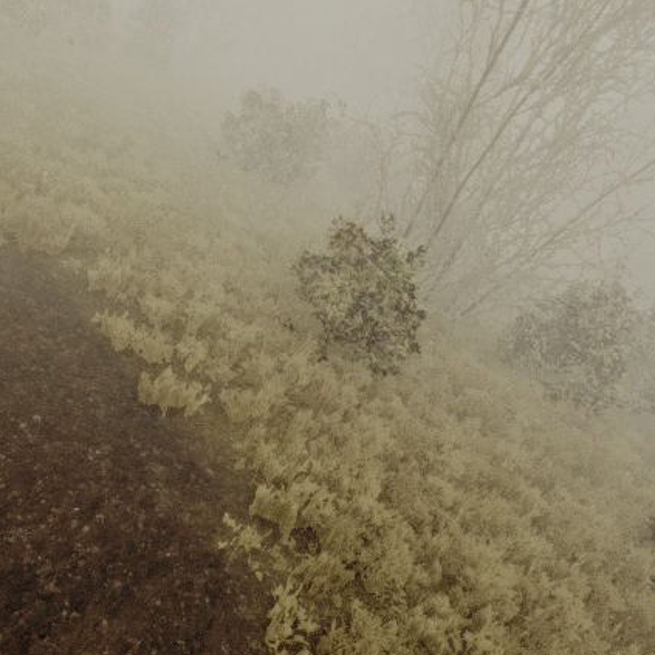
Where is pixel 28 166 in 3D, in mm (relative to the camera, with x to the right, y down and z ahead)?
(-5389, -2935, 9022)

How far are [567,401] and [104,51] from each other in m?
23.7

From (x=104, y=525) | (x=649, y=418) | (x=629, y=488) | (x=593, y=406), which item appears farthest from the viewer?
(x=649, y=418)

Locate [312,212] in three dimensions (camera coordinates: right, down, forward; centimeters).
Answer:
(-51, -402, 1706)

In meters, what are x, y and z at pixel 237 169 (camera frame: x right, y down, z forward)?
(-2.76, -4.92, 15.22)

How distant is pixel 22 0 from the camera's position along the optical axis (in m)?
14.7

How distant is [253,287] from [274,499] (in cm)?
445

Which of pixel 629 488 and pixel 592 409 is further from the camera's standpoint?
pixel 592 409

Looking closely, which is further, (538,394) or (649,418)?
(649,418)

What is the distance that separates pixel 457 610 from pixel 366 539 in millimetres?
1199

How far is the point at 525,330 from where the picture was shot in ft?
43.3

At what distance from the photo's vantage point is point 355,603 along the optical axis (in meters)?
4.50

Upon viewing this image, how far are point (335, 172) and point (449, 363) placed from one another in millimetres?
17662

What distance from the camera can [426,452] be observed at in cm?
721

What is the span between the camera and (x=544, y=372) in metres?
14.8

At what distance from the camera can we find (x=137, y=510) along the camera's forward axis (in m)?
4.68

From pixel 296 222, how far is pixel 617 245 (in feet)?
112

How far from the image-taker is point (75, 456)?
15.8 feet

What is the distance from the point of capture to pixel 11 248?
7.04 meters

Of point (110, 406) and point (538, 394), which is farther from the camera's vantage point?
point (538, 394)

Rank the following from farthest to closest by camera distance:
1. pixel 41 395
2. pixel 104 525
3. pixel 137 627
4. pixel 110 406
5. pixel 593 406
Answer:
pixel 593 406 → pixel 110 406 → pixel 41 395 → pixel 104 525 → pixel 137 627

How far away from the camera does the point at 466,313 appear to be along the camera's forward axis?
1412 cm

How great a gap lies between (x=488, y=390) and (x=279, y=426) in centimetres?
530
